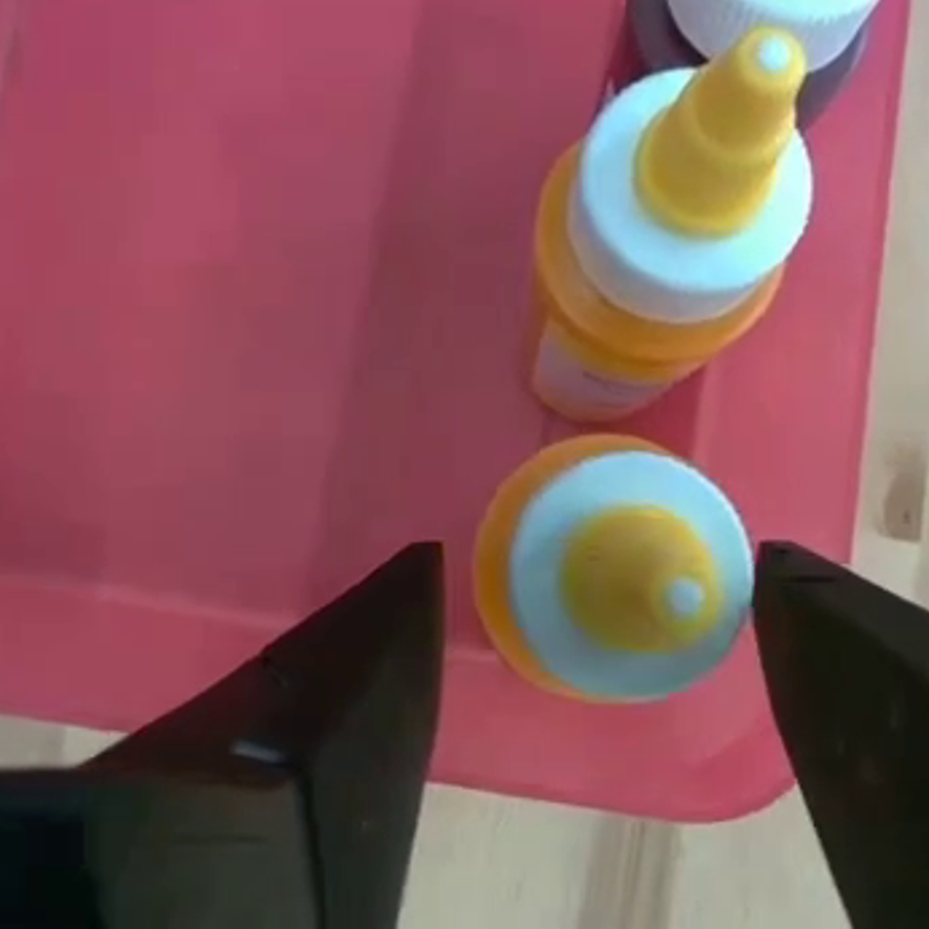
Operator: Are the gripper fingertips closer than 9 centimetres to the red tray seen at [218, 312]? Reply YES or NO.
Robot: NO
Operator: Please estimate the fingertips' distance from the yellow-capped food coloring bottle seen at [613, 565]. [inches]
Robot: 0.4 inches
